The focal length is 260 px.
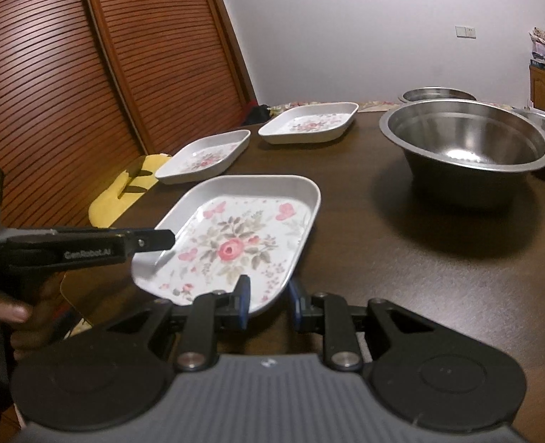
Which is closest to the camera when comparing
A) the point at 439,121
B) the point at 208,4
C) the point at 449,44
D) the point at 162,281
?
the point at 162,281

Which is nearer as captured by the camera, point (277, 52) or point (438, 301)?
point (438, 301)

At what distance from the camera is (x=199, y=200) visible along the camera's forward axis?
0.801 feet

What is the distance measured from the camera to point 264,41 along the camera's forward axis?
1888 millimetres

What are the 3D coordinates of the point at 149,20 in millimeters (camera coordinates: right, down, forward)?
(-505, -827, 751)

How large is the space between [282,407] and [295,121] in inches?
18.81

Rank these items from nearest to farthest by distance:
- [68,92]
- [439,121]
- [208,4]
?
[439,121], [68,92], [208,4]

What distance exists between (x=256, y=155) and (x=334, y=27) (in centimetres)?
192.7

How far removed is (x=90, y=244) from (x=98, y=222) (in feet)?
1.98

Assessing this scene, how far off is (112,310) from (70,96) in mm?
808

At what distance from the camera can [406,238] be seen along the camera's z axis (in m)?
0.18

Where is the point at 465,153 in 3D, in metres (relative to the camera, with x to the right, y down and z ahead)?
(0.218, -0.076, 0.229)

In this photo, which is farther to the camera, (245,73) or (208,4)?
(245,73)

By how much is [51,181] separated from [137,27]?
26.31 inches

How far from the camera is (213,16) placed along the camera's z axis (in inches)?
41.55

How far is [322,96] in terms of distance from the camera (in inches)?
79.99

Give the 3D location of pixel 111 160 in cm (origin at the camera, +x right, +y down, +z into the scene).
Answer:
(-56.3, -21.2, 77.6)

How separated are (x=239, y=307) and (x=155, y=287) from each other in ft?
0.34

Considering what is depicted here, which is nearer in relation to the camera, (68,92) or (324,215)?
(324,215)

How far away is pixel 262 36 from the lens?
1.86m

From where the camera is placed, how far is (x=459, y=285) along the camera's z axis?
13.0 centimetres

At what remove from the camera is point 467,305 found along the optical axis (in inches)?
4.65

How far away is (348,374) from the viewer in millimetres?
52
